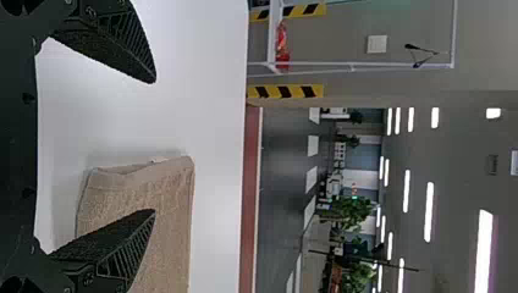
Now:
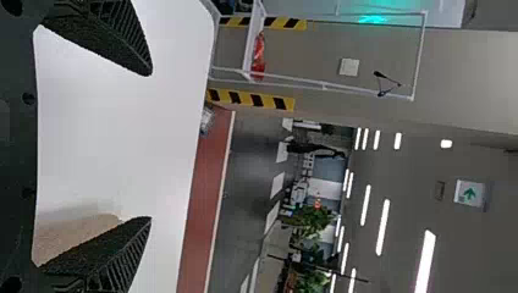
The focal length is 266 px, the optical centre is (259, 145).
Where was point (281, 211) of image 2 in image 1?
[318, 205]
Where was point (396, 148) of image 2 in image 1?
[434, 126]
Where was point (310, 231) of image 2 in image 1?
[351, 223]
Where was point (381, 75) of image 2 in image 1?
[413, 46]
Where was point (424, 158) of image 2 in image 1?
[468, 133]
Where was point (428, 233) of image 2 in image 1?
[483, 214]
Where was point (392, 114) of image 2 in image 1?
[430, 86]
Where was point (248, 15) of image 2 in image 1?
[266, 7]
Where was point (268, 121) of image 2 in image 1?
[296, 114]
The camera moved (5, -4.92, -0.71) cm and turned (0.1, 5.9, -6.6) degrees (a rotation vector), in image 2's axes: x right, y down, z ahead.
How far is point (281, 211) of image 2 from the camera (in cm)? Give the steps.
Same point in image 1: (318, 205)
Lens distortion: small
Corrected for the turn = (318, 205) rotated by (-0.1, -5.9, 6.6) degrees = (283, 209)
Disparity in x = 283 − 281 = 2 px, too small to triangulate
Depth by eye ≈ 895.6 cm
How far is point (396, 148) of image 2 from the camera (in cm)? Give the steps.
Same point in image 1: (434, 126)
Lens distortion: small
Corrected for the turn = (434, 126) rotated by (-0.1, -5.9, 6.6) degrees = (398, 145)
Disparity in y = 145 − 148 = -3 px, too small to triangulate
Depth by eye ≈ 583.4 cm
